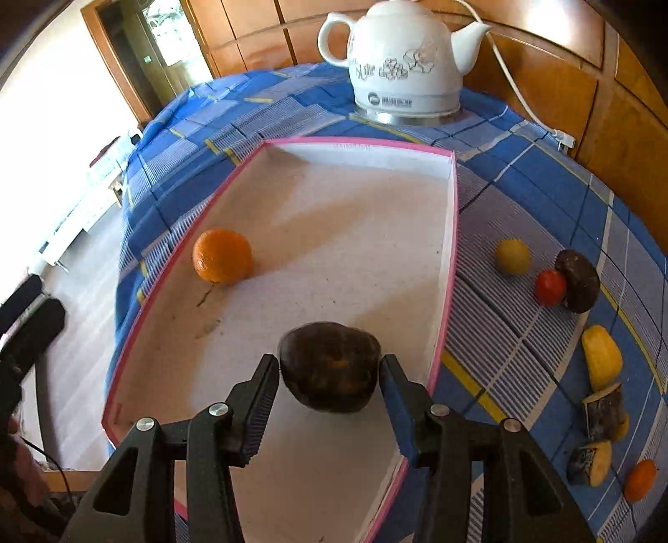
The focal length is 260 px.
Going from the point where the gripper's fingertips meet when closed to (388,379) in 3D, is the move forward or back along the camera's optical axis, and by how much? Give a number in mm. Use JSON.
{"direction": "back", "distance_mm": 29}

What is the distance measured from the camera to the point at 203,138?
1.204 ft

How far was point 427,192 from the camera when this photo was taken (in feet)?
0.611

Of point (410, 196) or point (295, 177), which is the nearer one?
point (410, 196)

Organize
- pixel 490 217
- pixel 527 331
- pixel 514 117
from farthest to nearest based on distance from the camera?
pixel 514 117, pixel 490 217, pixel 527 331

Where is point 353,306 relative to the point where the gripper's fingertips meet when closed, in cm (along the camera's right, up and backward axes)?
(1.4, 2.8, -2.6)

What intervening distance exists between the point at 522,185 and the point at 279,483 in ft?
1.014

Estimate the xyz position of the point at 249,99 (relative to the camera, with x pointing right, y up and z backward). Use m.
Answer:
(-0.176, 0.425, -0.429)

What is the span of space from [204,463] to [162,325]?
155 millimetres

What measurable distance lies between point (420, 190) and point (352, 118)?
0.572 feet

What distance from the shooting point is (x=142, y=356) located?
15.3 centimetres

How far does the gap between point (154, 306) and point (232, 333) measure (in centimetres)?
6.9

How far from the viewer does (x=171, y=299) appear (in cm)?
17.5

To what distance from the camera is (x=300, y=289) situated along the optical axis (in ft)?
0.551

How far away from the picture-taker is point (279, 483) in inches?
4.43

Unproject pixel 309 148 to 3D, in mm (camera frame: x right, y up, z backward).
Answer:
(-18, 138, -220)

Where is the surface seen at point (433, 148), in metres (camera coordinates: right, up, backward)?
(0.086, 0.118, -0.176)

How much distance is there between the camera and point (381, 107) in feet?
0.820

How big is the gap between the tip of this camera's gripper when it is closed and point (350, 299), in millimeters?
44

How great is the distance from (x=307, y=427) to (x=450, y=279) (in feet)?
0.361

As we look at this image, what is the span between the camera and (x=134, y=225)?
0.854 feet

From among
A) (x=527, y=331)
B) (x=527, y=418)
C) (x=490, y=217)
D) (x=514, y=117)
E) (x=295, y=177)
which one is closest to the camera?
(x=527, y=418)

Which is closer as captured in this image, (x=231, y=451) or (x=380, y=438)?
(x=231, y=451)

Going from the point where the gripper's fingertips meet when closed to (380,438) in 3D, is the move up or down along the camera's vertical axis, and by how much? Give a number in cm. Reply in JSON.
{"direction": "down", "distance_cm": 4.0}

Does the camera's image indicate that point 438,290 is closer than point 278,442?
No

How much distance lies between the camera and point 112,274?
1.128m

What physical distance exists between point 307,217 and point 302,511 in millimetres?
204
